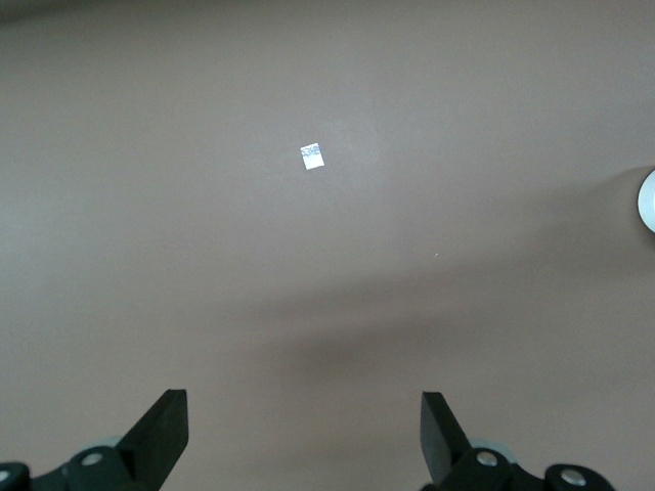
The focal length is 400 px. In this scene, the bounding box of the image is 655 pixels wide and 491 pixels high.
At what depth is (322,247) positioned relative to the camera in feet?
1.754

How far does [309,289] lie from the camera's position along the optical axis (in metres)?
0.542

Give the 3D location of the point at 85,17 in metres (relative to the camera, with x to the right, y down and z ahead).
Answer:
(-0.321, -0.304, 0.514)

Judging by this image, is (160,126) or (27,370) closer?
(160,126)

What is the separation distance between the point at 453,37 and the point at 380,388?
1.551ft

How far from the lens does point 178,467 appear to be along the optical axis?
1.911 ft

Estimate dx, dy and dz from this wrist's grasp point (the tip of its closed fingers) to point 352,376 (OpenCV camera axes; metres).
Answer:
(0.041, 0.115, 0.389)

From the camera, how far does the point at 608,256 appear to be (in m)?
0.517

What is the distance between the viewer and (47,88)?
52.8 centimetres

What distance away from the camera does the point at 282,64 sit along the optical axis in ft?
1.674

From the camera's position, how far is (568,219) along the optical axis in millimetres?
515

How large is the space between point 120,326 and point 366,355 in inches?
13.87

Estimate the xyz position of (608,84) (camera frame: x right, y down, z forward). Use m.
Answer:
(0.349, -0.208, 0.493)

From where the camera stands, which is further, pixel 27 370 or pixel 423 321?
pixel 27 370

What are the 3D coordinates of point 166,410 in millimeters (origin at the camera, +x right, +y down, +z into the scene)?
(-55, 54, 132)

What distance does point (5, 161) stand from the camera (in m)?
0.542

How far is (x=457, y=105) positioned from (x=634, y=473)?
0.559m

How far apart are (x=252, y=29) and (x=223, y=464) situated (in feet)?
1.991

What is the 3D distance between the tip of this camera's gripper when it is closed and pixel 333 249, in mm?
376

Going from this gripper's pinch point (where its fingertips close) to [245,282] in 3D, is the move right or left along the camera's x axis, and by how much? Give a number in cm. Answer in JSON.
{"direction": "left", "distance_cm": 10.7}

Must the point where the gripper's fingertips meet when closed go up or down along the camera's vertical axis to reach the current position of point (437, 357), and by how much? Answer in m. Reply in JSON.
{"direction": "down", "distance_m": 0.086}

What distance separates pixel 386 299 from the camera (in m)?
0.539

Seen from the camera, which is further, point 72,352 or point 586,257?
point 72,352

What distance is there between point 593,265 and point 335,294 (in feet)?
1.127

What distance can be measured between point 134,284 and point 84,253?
8.3 centimetres
